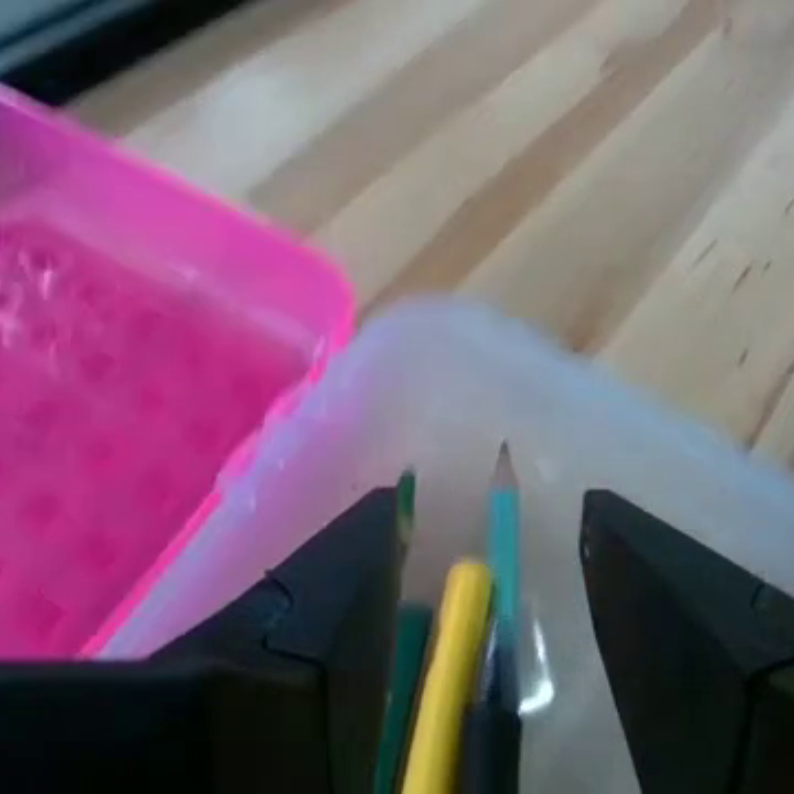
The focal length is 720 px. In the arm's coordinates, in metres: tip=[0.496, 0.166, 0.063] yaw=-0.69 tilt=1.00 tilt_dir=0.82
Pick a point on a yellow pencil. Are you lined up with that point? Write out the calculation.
Yellow pencil: pixel (448, 671)
Where the gripper would land if lowered straight down: (469, 621)
Gap right in the picture ~ -0.005 m
Gap up in the picture ~ -0.009 m
Picture right, in the arm's axes = (cos(yaw), sin(yaw)) = (cos(-0.69), sin(-0.69)) = (0.771, -0.637)
Picture up, in the arm's axes = (-sin(yaw), cos(yaw)) = (0.637, 0.771)
Move = gap right * picture right + gap up * picture up = -0.005 * (0.771, -0.637) + (-0.009) * (0.637, 0.771) = (-0.010, -0.004) m
Goal = tip + move = (0.496, 0.166) + (-0.010, -0.004) = (0.486, 0.162) m
Length of the move = sqrt((-0.010)**2 + (-0.004)**2) = 0.011 m
Lined up (within 0.02 m)? 0.011 < 0.02, so yes
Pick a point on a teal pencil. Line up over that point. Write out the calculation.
Teal pencil: pixel (503, 530)
Where the gripper would land if lowered straight down: (469, 621)
Gap right in the picture ~ 0.009 m
Gap up in the picture ~ 0.023 m
Picture right, in the arm's axes = (cos(yaw), sin(yaw)) = (cos(-0.69), sin(-0.69)) = (0.771, -0.637)
Picture up, in the arm's axes = (-sin(yaw), cos(yaw)) = (0.637, 0.771)
Move = gap right * picture right + gap up * picture up = 0.009 * (0.771, -0.637) + 0.023 * (0.637, 0.771) = (0.022, 0.012) m
Goal = tip + move = (0.496, 0.166) + (0.022, 0.012) = (0.518, 0.178) m
Length of the move = sqrt(0.022**2 + 0.012**2) = 0.025 m
Already lined up (within 0.02 m)? 0.025 >= 0.02, so no
